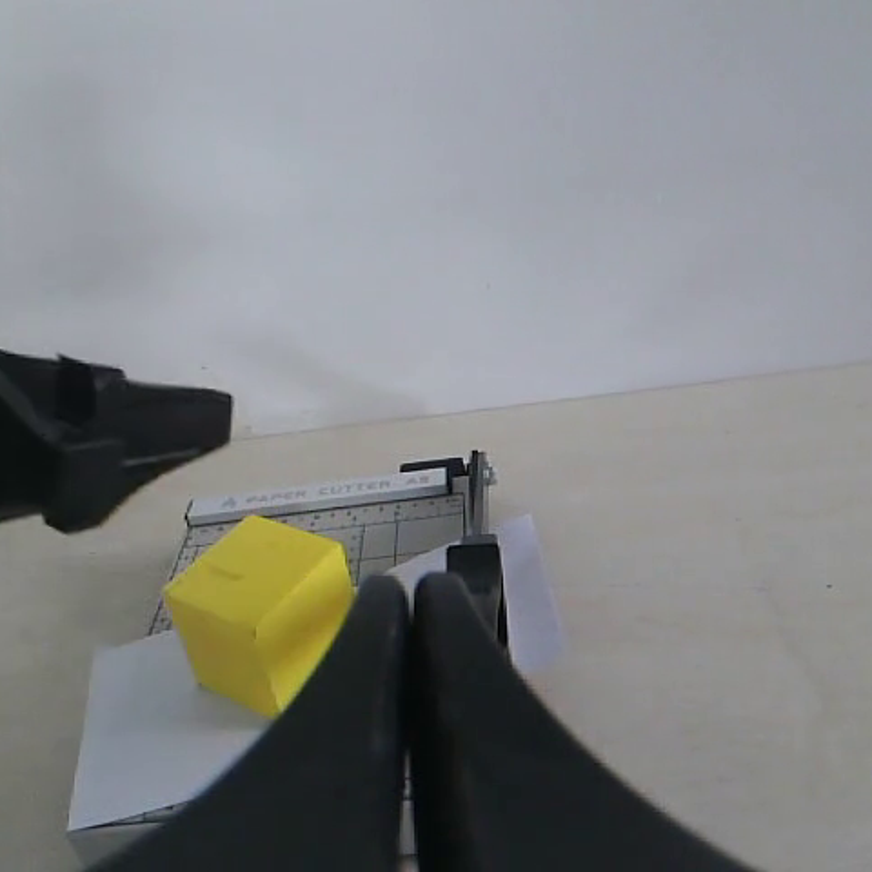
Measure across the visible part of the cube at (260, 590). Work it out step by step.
Real span ≈ 8.5 cm
Endpoints: (211, 690), (291, 529)
Span in the image = √((291 - 211)² + (690 - 529)²) = 180 px
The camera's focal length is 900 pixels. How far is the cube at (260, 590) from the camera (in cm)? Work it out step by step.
Distance from the camera = focal length · real span / span in the image = 900 · 8.5 / 180 = 42.5 cm
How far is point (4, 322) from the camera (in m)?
0.678
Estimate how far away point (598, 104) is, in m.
0.565
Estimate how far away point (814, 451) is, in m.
0.574
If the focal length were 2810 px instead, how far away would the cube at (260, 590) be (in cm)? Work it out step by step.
Distance from the camera = focal length · real span / span in the image = 2810 · 8.5 / 180 = 132.7 cm
